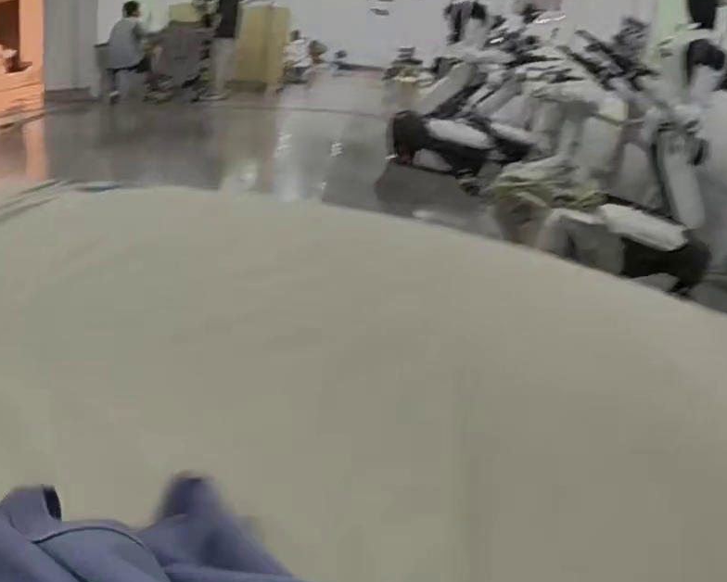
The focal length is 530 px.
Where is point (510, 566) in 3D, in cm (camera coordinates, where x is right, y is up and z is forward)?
(9.2, -16.0, 27.8)

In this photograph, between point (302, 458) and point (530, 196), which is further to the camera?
point (530, 196)

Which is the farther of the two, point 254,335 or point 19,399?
point 254,335

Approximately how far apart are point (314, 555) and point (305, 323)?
0.267m

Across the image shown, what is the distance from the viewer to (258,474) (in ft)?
1.025

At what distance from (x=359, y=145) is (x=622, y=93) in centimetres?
248.8

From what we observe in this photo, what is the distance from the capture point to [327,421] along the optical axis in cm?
37.2

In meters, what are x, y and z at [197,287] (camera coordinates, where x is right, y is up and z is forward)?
(-0.173, 0.009, 0.542)

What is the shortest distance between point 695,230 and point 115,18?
673.6 centimetres

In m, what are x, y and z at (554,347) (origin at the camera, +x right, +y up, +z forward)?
(0.210, -0.053, 0.561)

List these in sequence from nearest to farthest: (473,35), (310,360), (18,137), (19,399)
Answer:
1. (19,399)
2. (310,360)
3. (473,35)
4. (18,137)

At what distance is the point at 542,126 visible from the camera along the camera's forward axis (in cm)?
464.7

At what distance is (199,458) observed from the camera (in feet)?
1.036

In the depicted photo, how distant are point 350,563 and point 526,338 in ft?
1.218

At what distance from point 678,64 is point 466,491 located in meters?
2.554

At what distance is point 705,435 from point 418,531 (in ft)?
1.223

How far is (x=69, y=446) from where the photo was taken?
0.304 m

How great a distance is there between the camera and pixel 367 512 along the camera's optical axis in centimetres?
29.9

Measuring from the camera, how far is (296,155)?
387.4 cm

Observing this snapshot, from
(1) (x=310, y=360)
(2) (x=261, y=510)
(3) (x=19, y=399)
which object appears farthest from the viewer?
(1) (x=310, y=360)

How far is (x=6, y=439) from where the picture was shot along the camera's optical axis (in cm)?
29.8

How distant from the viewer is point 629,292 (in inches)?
32.94

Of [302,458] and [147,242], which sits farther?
[147,242]
